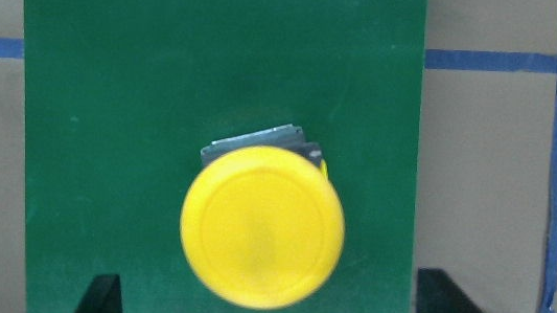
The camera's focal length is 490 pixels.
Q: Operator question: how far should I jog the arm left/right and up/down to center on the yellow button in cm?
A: 0.2 centimetres to the left and 2.7 centimetres up.
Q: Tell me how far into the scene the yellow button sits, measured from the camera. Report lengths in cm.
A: Roughly 14.4 centimetres.
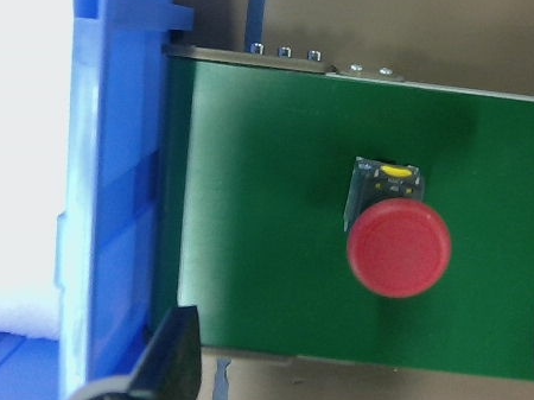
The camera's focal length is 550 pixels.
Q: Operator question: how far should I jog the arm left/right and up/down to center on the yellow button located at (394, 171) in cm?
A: 2.2 centimetres to the right and 2.1 centimetres up.
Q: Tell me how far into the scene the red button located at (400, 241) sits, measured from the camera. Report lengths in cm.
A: Roughly 23.0 centimetres.
